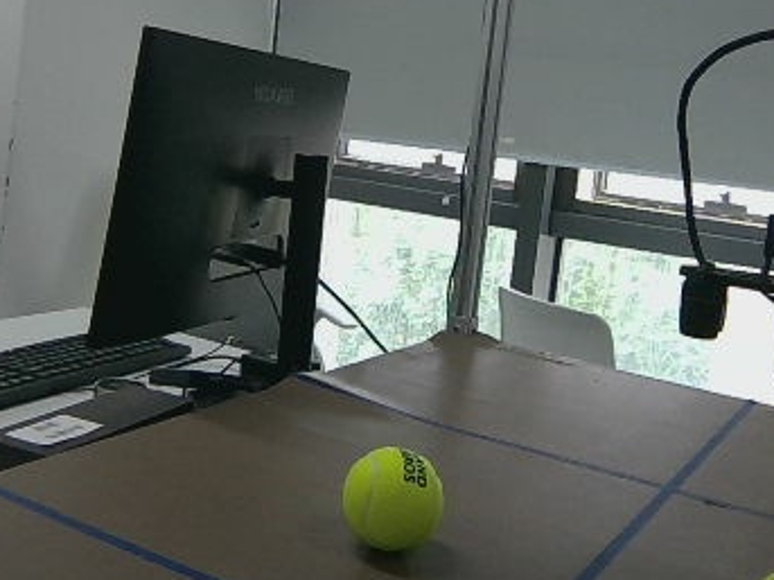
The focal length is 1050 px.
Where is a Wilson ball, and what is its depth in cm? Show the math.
Position in the image: (393, 502)
Opposite edges: (392, 447), (392, 551)
Apparent span = 551 − 447 = 104 px
Actual span ≈ 6.6 cm
Depth = focal length × actual span ÷ apparent span = 1050 × 6.6 ÷ 104 = 66.6 cm
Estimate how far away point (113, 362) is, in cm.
136.8
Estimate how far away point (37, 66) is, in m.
2.310
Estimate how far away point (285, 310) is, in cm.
124.1
